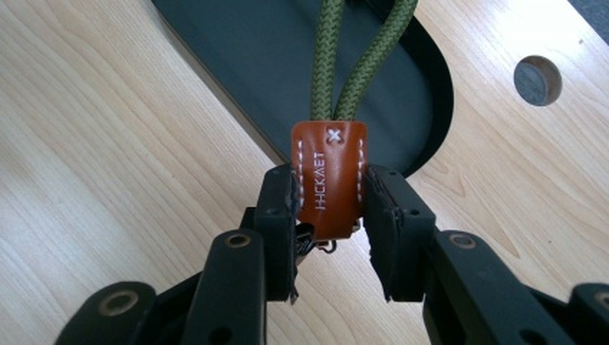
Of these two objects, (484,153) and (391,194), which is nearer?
(391,194)

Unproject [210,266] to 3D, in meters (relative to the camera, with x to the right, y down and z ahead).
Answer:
(-0.019, 0.019, 0.062)

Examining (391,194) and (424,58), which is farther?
(424,58)

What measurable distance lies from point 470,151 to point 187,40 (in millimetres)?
260

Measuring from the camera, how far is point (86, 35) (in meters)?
0.250

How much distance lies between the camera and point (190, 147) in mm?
250

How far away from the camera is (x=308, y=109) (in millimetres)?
263

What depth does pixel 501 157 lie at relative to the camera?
27.9cm

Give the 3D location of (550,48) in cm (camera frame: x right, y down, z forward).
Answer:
(23.6, -11.8, 29.6)

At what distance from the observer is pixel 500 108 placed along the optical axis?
0.284 m

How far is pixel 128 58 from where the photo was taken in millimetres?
251

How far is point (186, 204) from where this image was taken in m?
0.245

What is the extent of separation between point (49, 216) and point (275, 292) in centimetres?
24.2

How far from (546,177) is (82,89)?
1.324 ft

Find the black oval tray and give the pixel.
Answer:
[244,49]

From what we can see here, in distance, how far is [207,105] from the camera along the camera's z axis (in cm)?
25.4

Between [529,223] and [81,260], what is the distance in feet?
1.216

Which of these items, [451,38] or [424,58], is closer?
[424,58]
